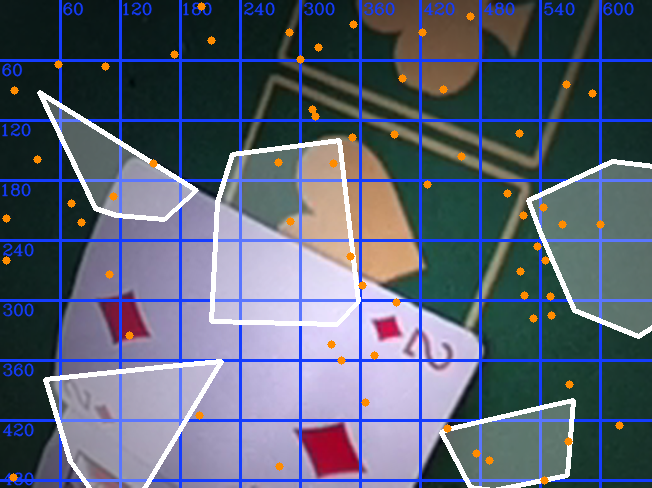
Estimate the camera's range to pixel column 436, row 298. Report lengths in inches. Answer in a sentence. Pixel column 436, row 298 sits about 6.0in away.
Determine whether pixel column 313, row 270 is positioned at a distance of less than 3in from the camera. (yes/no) No.
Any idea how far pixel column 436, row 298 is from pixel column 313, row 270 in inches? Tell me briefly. Straight line: 1.0in.
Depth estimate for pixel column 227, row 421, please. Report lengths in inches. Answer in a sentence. I'd estimate 6.7in.
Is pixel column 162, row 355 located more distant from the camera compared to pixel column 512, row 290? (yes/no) Yes.
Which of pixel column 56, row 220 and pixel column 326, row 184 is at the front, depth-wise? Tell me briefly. Pixel column 326, row 184, it seems.
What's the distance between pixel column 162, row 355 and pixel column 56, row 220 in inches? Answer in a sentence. My estimate is 1.7in.
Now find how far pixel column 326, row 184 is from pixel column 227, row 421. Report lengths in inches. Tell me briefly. Roughly 2.0in.
